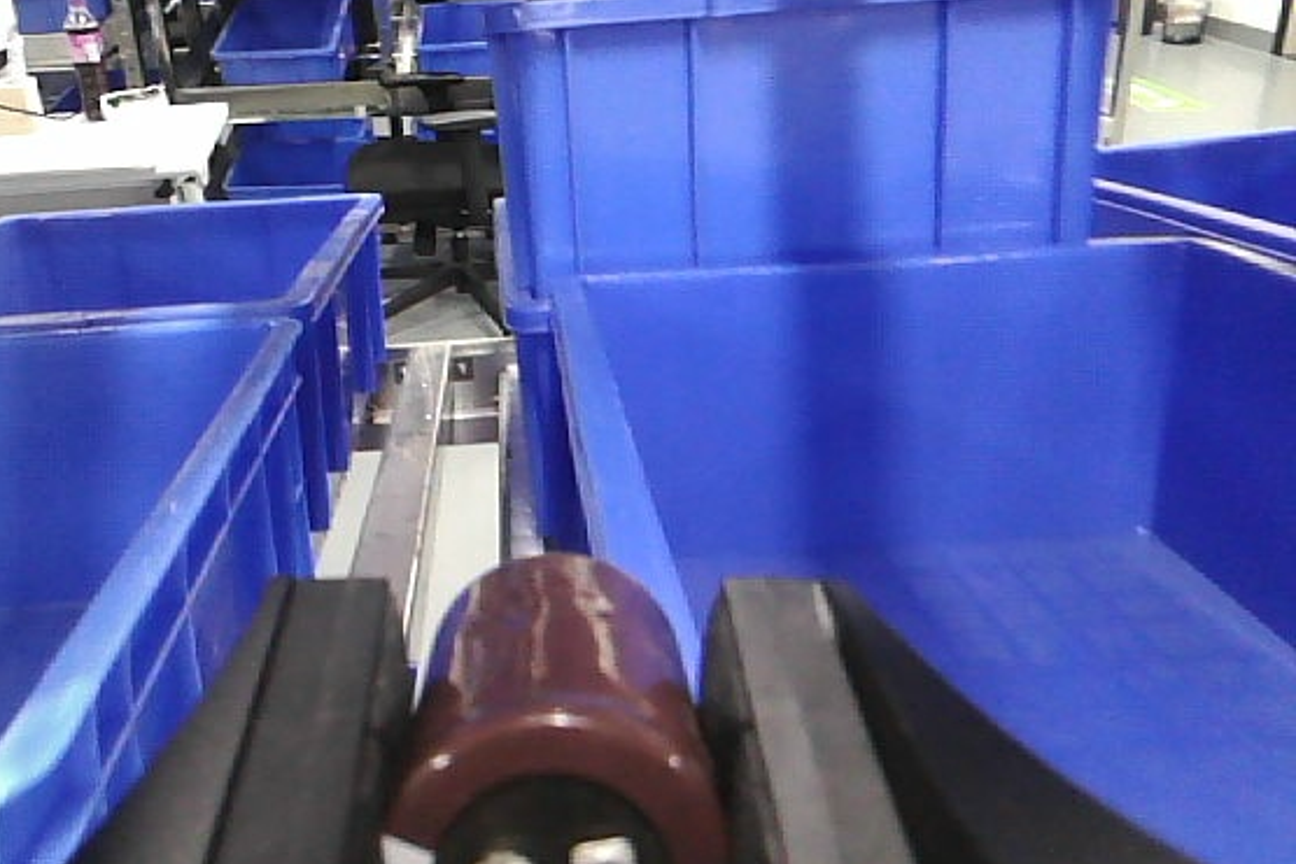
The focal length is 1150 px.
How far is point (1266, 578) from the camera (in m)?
0.535
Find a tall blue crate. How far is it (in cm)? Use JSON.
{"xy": [807, 108], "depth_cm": 64.4}
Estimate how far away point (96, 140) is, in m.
1.963
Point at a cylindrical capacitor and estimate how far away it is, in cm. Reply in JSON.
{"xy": [558, 734], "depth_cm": 8.7}
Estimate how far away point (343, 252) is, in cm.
77.1
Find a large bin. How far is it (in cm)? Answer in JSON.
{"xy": [926, 504], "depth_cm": 62.1}
